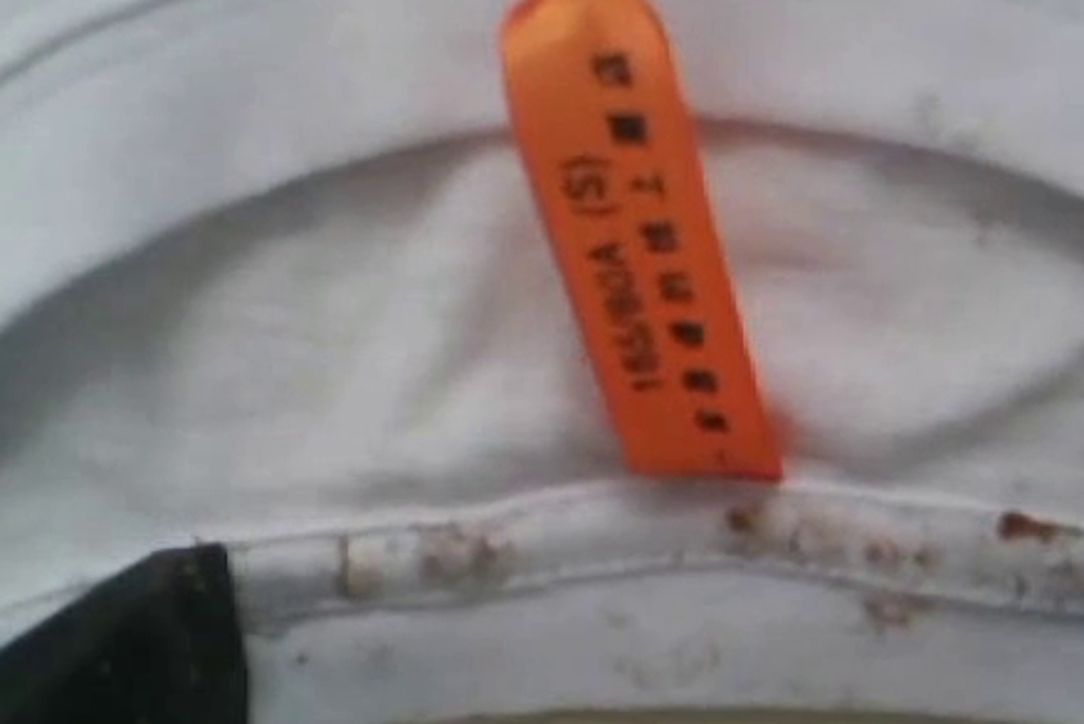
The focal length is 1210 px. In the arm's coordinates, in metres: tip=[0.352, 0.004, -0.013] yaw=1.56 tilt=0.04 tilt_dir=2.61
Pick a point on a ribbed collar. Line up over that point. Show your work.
Ribbed collar: pixel (732, 609)
Going straight down, the gripper lands at: (715, 619)
Offset right in the image ≈ 0.002 m
Offset up in the image ≈ 0.001 m
Image right, in the arm's axes = (cos(yaw), sin(yaw)) = (cos(1.56), sin(1.56)) = (0.011, 1.000)
Image up, in the arm's axes = (-sin(yaw), cos(yaw)) = (-1.000, 0.011)
Move = offset right × image right + offset up × image up = 0.002 × (0.011, 1.000) + 0.001 × (-1.000, 0.011) = (-0.001, 0.002) m
Target = tip + move = (0.352, 0.004) + (-0.001, 0.002) = (0.351, 0.006) m
Distance to move = √((-0.001)² + 0.002²) = 0.002 m
Lined up already (within 0.02 m)? 0.002 < 0.02, so yes
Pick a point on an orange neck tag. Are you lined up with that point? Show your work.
Orange neck tag: pixel (638, 221)
Going straight down, the gripper lands at: (715, 619)
Offset right in the image ≈ -0.006 m
Offset up in the image ≈ 0.044 m
Image right, in the arm's axes = (cos(yaw), sin(yaw)) = (cos(1.56), sin(1.56)) = (0.011, 1.000)
Image up, in the arm's axes = (-sin(yaw), cos(yaw)) = (-1.000, 0.011)
Move = offset right × image right + offset up × image up = -0.006 × (0.011, 1.000) + 0.044 × (-1.000, 0.011) = (-0.044, -0.006) m
Target = tip + move = (0.352, 0.004) + (-0.044, -0.006) = (0.308, -0.002) m
Distance to move = √((-0.044)² + (-0.006)²) = 0.044 m
Lined up (within 0.02 m)? 0.044 ≥ 0.02, so no
